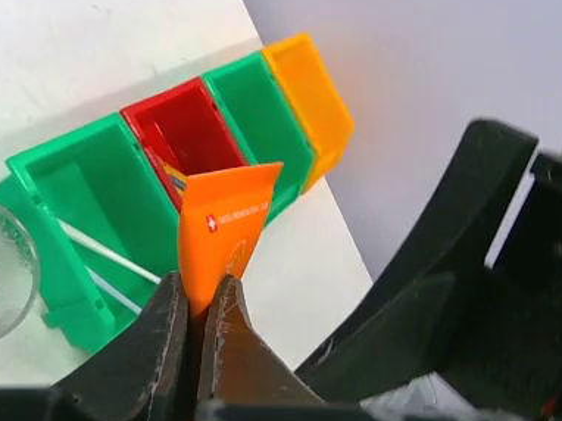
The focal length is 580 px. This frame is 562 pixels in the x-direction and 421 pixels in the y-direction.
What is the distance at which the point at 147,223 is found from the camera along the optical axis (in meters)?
0.508

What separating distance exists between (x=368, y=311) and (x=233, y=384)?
116 mm

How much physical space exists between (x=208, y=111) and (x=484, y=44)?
0.363 metres

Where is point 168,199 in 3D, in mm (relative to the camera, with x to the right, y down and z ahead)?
(-97, -9, 493)

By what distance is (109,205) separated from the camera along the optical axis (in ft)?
1.717

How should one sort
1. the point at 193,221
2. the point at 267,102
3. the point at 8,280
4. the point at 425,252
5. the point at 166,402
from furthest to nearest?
the point at 267,102
the point at 8,280
the point at 425,252
the point at 193,221
the point at 166,402

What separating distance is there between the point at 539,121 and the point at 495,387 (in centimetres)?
58.9

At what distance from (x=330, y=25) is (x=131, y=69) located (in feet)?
1.033

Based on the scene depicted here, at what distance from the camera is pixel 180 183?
57.3 cm

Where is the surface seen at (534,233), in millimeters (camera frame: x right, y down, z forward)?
(86, 8, 206)

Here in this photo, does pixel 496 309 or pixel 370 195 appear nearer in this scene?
pixel 496 309

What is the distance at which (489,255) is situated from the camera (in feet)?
0.707

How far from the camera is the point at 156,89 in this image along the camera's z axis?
2.089 feet

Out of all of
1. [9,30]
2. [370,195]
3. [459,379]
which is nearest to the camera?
[459,379]

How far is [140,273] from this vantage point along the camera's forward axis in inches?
19.42

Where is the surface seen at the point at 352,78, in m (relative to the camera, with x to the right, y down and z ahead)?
(0.097, -0.181, 0.816)

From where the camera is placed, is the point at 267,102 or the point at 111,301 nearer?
the point at 111,301

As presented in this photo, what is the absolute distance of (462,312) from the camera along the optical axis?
0.218 m

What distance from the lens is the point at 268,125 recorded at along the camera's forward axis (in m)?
0.694

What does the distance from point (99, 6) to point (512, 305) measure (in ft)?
1.795

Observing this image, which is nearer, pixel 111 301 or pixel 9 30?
pixel 111 301

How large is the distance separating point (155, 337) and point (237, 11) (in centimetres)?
77.0

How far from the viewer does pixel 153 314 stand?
11.0 cm
